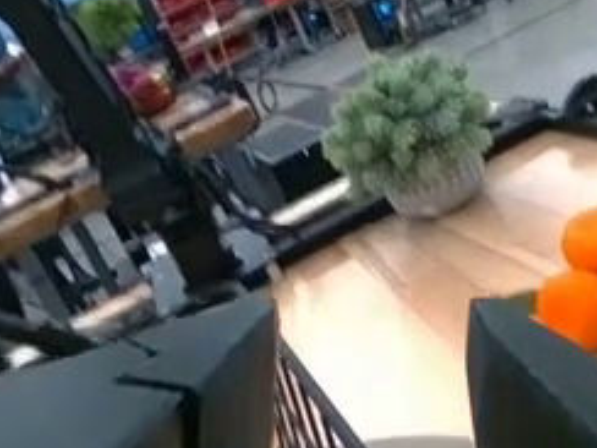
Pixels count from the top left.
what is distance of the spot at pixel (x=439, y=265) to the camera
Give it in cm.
~63.1 centimetres
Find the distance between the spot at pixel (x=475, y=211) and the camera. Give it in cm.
~69.7 centimetres
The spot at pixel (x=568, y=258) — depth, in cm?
~44.8 centimetres
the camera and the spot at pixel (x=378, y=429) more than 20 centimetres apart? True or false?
true
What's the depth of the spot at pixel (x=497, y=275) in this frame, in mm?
~565 millimetres
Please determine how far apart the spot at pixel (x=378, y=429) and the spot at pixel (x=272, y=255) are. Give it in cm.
~34.6 centimetres
